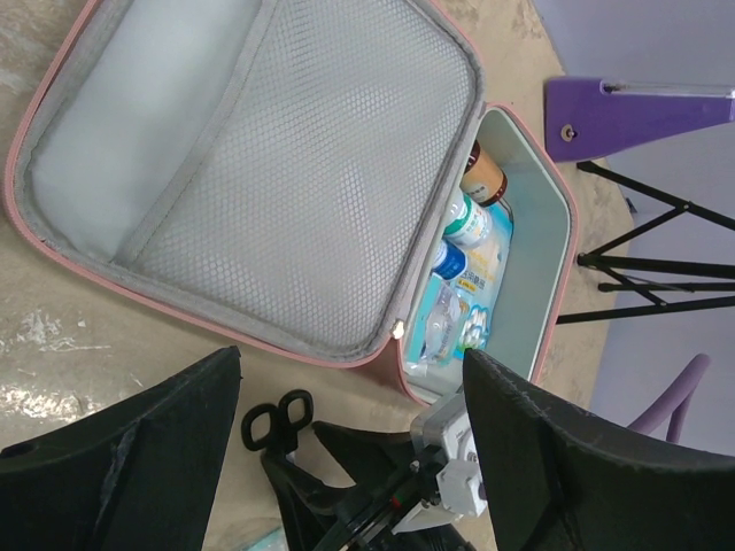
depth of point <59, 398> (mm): 238
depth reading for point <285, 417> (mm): 344
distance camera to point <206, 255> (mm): 240
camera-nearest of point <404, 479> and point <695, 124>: point <404, 479>
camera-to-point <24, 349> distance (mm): 225
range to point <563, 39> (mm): 599
